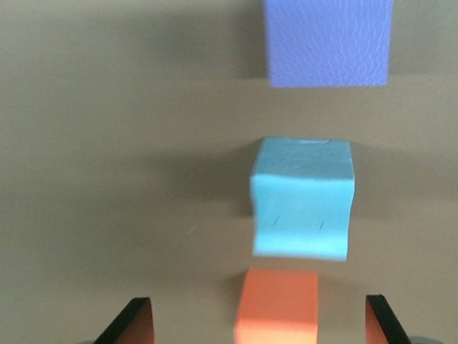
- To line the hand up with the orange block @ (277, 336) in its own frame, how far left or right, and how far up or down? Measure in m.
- You'd move 0.007 m right and 0.082 m down.
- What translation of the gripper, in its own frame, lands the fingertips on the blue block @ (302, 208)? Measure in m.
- Move 0.023 m right, 0.031 m up and 0.056 m forward.
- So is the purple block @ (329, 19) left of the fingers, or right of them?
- Looks like right.
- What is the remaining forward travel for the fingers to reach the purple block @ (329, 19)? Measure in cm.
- 1.8 cm more.
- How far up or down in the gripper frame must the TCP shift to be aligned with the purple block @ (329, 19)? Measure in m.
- The gripper should go 0.128 m up.
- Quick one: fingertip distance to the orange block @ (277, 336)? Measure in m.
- 0.136 m.
